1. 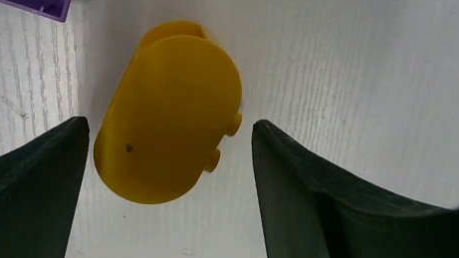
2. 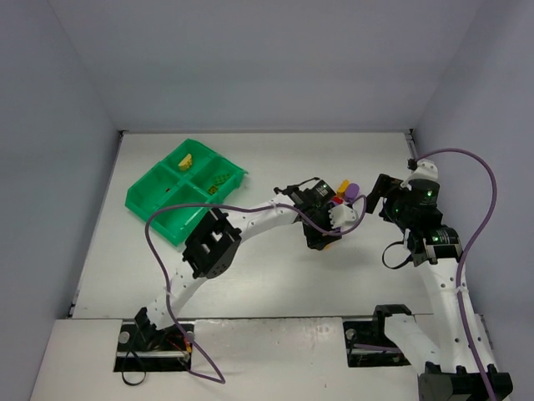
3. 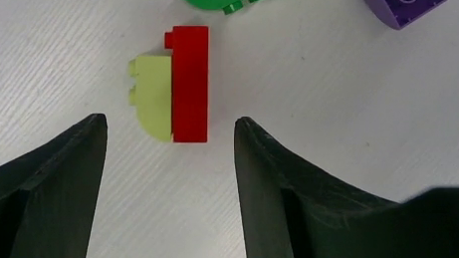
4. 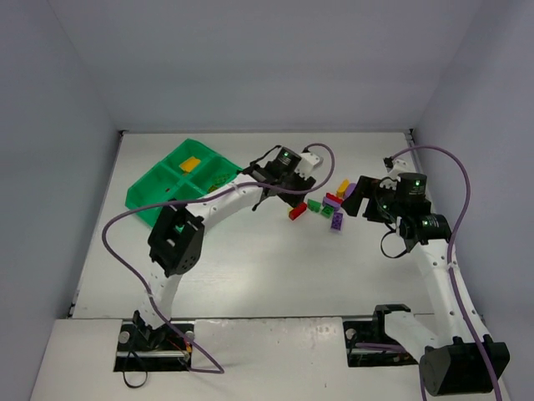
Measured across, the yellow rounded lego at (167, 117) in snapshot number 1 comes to 4 centimeters.
